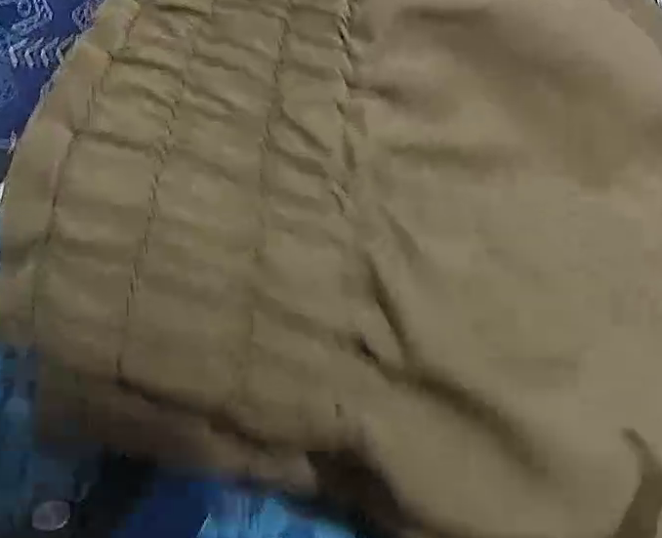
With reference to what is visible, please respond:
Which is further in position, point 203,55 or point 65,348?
point 203,55

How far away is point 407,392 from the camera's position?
10.2 cm

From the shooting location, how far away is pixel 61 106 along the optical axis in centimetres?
9.1

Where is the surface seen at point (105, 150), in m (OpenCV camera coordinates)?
(-0.037, -0.018, 0.091)

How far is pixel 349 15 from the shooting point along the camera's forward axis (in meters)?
0.121

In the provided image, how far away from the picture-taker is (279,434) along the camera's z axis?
9.1cm

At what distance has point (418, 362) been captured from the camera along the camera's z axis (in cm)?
10.2

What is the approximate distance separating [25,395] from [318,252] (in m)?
0.065

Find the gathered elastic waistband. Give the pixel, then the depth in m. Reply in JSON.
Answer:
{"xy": [213, 53], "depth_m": 0.107}

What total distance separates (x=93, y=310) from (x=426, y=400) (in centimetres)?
5.8

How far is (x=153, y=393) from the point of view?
0.278 ft

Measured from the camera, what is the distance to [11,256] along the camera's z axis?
3.25 inches

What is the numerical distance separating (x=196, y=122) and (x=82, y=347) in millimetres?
42

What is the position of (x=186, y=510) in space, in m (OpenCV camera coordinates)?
(-0.024, 0.037, 0.086)

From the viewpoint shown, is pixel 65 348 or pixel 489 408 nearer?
pixel 65 348

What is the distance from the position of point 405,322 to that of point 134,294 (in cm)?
4.6

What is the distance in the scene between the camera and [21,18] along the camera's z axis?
0.137 meters
